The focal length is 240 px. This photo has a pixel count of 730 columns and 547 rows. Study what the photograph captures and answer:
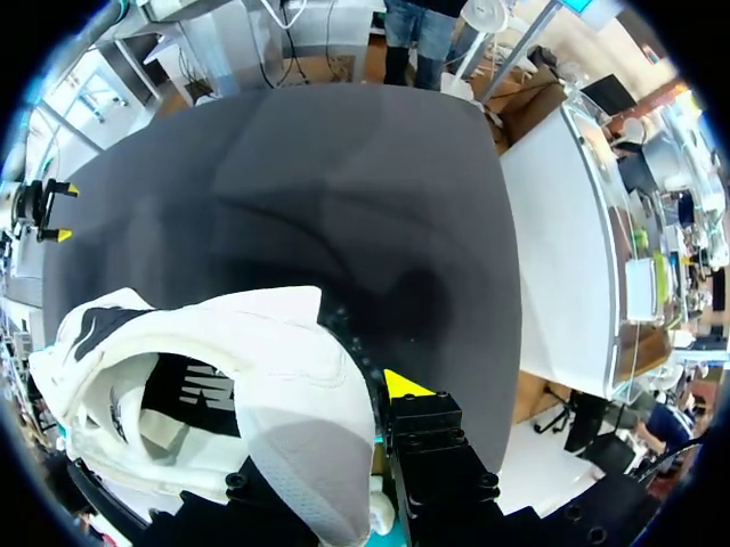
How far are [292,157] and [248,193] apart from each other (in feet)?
0.343

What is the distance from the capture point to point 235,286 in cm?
36.7

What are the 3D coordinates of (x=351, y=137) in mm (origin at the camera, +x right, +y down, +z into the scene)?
(-22, -274, 410)

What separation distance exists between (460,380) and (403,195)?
13.95 inches

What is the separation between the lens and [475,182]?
1.413 feet

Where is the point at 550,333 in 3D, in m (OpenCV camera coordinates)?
(0.786, 0.230, 0.772)

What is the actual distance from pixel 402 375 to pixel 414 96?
596mm

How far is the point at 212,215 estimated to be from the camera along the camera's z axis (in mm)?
371

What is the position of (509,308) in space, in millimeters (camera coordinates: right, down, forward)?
(292, 59, 417)

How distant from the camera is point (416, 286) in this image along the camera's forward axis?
1.310 ft

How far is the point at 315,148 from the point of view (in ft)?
1.315

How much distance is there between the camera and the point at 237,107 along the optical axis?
392 mm

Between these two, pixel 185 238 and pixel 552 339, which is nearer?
pixel 185 238

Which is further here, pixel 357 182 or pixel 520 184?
pixel 520 184

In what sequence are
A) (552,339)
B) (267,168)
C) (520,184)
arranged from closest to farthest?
(267,168) → (552,339) → (520,184)

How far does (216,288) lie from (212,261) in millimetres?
49

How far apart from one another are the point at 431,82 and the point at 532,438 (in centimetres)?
235.5

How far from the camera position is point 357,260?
15.44 inches

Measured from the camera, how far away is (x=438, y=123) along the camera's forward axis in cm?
43.5

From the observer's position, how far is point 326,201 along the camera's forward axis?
0.395 m

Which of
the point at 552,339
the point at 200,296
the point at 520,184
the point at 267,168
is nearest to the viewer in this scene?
the point at 200,296

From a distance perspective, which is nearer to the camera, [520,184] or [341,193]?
[341,193]

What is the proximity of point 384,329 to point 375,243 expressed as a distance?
144 mm
